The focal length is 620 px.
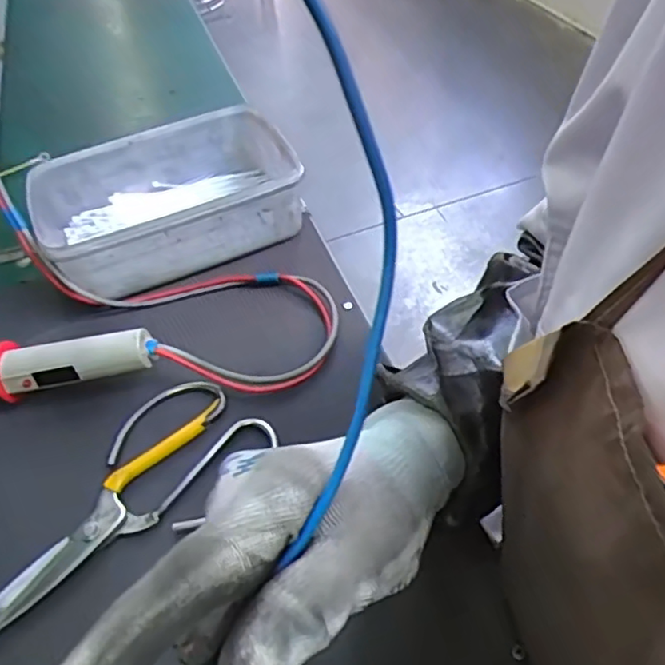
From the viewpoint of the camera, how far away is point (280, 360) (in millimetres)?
512

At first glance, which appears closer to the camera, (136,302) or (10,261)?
(136,302)

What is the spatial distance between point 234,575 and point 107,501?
233 mm

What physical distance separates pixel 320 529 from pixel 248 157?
48.9 cm

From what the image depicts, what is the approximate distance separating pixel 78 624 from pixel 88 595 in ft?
0.05

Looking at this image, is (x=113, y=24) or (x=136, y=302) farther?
(x=113, y=24)

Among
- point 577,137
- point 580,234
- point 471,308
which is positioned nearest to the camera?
point 580,234

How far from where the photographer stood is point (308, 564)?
0.678 ft

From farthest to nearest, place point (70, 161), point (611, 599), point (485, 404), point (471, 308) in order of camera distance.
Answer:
point (70, 161)
point (471, 308)
point (485, 404)
point (611, 599)

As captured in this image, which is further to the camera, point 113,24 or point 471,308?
point 113,24

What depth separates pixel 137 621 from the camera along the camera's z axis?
17.7 centimetres

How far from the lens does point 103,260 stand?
19.55 inches

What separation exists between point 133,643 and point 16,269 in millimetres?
491

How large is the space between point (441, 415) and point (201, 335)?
11.51 inches

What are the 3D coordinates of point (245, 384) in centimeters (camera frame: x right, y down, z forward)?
(-6.2, 3.7, 44.9)

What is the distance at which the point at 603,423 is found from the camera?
0.20 m

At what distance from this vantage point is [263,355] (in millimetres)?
514

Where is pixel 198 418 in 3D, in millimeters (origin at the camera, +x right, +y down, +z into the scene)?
(-93, 60, 434)

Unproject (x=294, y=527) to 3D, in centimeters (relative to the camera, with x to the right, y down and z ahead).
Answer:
(-1.2, 6.4, 20.5)

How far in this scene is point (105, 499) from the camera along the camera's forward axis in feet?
1.30

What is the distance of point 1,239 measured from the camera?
0.62m

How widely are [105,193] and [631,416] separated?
1.806ft

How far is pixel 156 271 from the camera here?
1.728 ft
